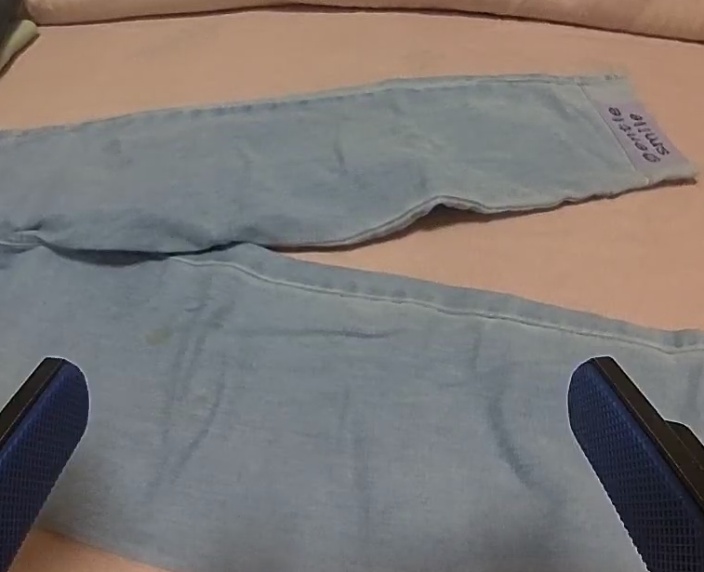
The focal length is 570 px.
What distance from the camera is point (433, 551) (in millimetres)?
243

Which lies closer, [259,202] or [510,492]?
[510,492]

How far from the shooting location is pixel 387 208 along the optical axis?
1.215 feet

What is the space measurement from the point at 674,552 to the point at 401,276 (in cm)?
27.6

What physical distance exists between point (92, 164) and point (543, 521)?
0.402 metres

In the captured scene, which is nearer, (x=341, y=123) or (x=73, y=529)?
(x=73, y=529)

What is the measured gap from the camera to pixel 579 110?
445 mm

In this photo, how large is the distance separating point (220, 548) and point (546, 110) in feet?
1.318

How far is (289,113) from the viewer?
460mm

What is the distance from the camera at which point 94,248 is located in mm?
350

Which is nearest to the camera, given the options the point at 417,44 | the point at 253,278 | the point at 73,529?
the point at 73,529

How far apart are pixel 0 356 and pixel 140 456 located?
0.121 metres

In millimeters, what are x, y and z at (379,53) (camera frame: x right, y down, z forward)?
(28, -224, 527)

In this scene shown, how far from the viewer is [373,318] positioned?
32.7cm

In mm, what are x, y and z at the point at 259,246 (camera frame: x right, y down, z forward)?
(-58, -24, 360)

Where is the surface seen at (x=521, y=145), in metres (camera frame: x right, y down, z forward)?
(0.129, -0.103, 0.415)

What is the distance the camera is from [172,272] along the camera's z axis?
350 millimetres

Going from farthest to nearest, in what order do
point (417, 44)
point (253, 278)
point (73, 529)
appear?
point (417, 44), point (253, 278), point (73, 529)

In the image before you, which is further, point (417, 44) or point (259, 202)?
point (417, 44)

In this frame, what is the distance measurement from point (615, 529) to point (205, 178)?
344 millimetres

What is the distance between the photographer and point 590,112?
0.444 m

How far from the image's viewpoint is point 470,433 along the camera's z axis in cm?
28.0

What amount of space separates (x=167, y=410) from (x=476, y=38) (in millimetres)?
460
